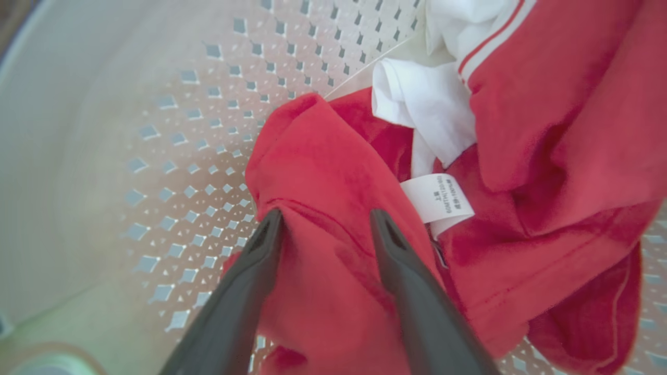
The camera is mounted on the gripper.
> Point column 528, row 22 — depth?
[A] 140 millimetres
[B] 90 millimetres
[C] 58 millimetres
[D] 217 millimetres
B
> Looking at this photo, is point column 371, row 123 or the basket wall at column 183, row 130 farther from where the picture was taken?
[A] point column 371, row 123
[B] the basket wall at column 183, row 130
A
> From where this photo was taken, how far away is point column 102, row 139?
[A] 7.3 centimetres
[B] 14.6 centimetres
A
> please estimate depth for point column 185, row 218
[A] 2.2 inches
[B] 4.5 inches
B
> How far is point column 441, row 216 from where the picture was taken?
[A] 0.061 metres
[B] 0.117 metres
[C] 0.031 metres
B
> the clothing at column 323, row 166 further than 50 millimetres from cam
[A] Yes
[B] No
A
